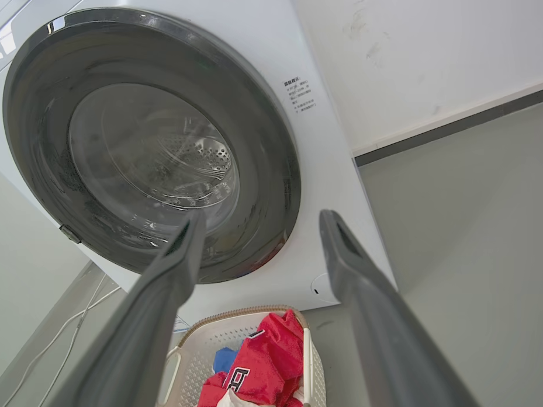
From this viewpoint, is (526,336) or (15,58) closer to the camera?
(15,58)

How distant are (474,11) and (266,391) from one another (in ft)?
3.62

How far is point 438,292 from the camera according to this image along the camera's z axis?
0.62 meters

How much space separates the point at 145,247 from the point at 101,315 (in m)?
0.75

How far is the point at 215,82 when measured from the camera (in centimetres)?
34.8

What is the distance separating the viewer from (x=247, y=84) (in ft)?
1.12

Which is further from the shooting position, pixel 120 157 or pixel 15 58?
pixel 120 157

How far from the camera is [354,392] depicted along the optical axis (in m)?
0.54

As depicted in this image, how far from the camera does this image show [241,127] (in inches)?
15.17

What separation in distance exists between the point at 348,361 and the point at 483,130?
0.86 metres

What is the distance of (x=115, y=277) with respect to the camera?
26.80 inches

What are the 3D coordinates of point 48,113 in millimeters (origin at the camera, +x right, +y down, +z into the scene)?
(-342, -138, 415)

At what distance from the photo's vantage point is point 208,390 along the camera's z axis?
533 mm

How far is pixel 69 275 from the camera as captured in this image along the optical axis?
1.28m

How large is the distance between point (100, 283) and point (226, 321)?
3.311 ft

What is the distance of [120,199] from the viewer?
1.877 feet

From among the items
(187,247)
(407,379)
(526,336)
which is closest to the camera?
(407,379)

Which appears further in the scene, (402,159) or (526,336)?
(402,159)

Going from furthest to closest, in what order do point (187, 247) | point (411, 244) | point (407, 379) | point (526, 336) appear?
point (411, 244) → point (526, 336) → point (187, 247) → point (407, 379)

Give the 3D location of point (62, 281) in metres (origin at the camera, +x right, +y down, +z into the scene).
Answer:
(-0.955, 0.355, 1.247)

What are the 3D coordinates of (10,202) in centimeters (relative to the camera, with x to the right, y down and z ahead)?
(-109.1, -0.2, 112.2)

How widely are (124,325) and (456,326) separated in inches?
25.88

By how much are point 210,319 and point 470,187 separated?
30.03 inches
